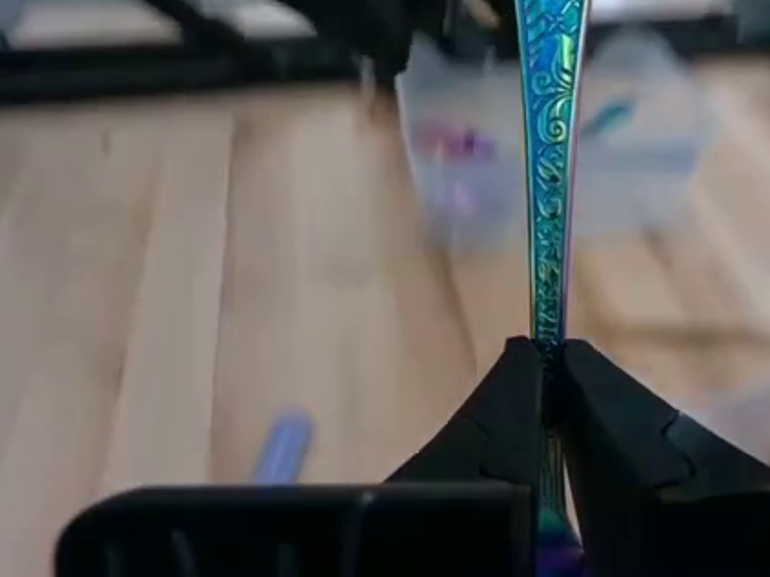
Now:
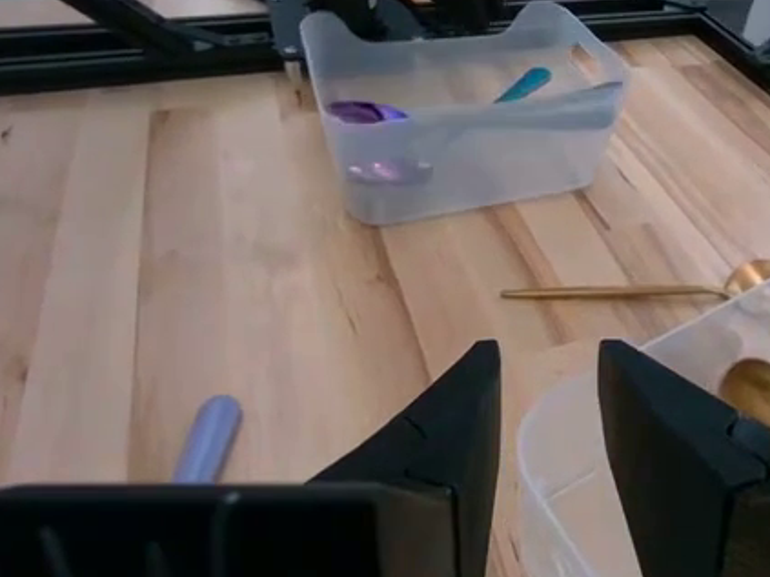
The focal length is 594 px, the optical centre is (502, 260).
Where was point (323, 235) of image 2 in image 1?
[392, 256]
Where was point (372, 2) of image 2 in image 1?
[446, 17]
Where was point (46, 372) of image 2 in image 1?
[138, 377]
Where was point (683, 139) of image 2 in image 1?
[753, 171]
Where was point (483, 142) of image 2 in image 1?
hidden
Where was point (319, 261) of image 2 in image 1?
[388, 282]
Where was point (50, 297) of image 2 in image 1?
[142, 304]
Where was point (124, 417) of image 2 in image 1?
[207, 427]
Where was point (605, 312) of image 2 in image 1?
[665, 352]
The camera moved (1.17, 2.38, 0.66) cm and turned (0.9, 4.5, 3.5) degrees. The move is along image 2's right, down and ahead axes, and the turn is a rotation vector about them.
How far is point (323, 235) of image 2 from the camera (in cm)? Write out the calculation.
In image 1: (392, 256)
Lens distortion: small
With the camera's turn undone = (392, 256) rotated by (-0.9, -4.5, -3.5) degrees = (343, 274)
Shift in y = 274 - 235 = 39 px
Pixels from centre = 274 - 260 = 14 px
Depth = (focal length * move down - pixels from centre * move ahead) / shift = (594 * 2.38 - 14 * 0.66) / 39 = (1413.72 - 9.24) / 39 = 1404.48 / 39 = 36.0 cm
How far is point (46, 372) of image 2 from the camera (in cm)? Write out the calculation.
In image 1: (138, 377)
Lens distortion: small
With the camera's turn undone = (138, 377) rotated by (-0.9, -4.5, -3.5) degrees = (78, 418)
Shift in y = 418 - 372 = 46 px
Pixels from centre = 418 - 260 = 158 px
Depth = (focal length * move down - pixels from centre * move ahead) / shift = (594 * 2.38 - 158 * 0.66) / 46 = (1413.72 - 104.28) / 46 = 1309.44 / 46 = 28.5 cm
